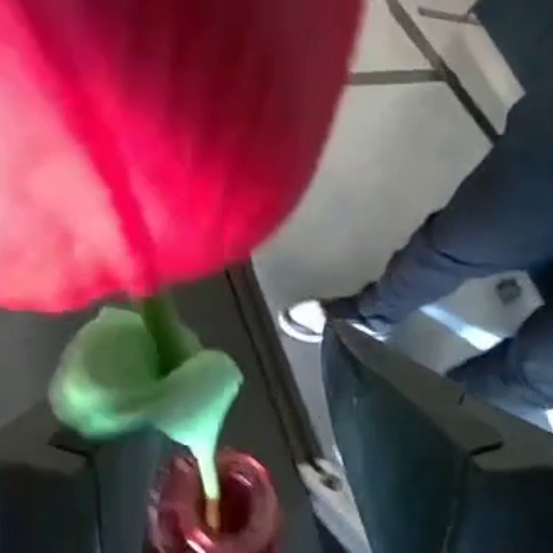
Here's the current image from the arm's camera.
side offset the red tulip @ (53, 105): 1.0 inches left
